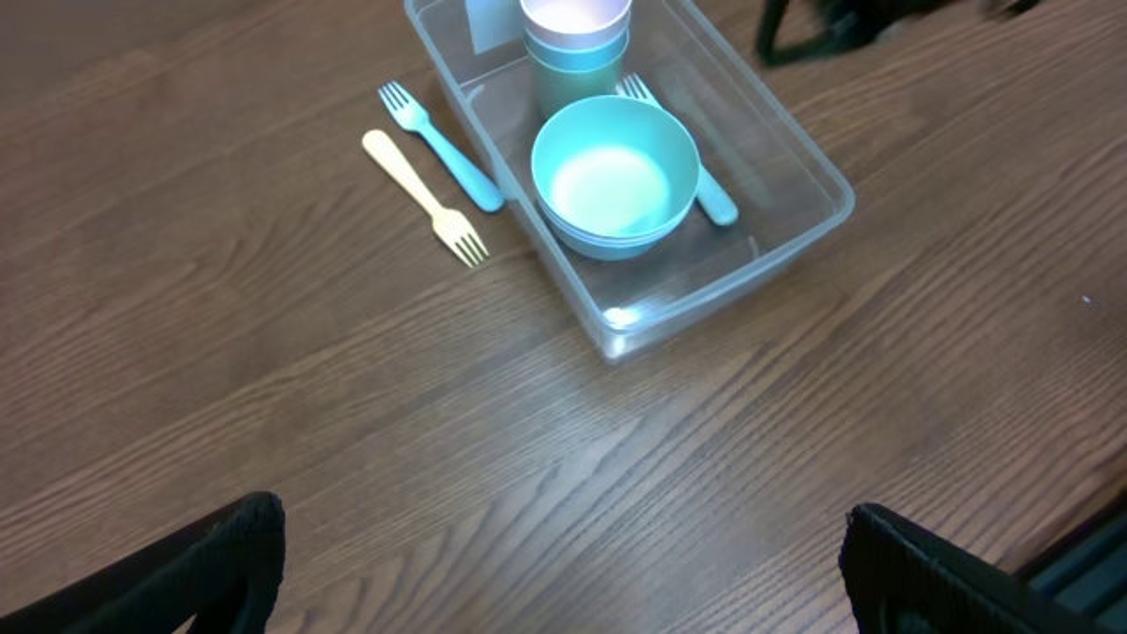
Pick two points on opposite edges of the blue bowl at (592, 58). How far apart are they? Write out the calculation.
Physical span ≈ 6.6 cm
Opposite edges: (531, 52), (624, 49)
Span in pixels = √((624 - 531)² + (52 - 49)²) = 93 px
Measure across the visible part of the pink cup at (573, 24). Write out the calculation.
Physical span ≈ 6.9 cm
Opposite edges: (525, 24), (627, 24)
Span in pixels = 627 - 525 = 102 px
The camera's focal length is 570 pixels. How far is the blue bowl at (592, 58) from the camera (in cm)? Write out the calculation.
Depth = focal length × physical span / span in pixels = 570 × 6.6 / 93 = 40.5 cm
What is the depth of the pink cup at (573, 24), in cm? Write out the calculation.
Depth = focal length × physical span / span in pixels = 570 × 6.9 / 102 = 38.6 cm
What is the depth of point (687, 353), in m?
0.420
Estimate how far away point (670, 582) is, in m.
0.366
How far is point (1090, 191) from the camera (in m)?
0.463
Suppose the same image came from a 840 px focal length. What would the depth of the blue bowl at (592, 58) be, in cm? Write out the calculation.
Depth = focal length × physical span / span in pixels = 840 × 6.6 / 93 = 59.6 cm
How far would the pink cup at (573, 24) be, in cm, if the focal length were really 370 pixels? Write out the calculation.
Depth = focal length × physical span / span in pixels = 370 × 6.9 / 102 = 25.0 cm
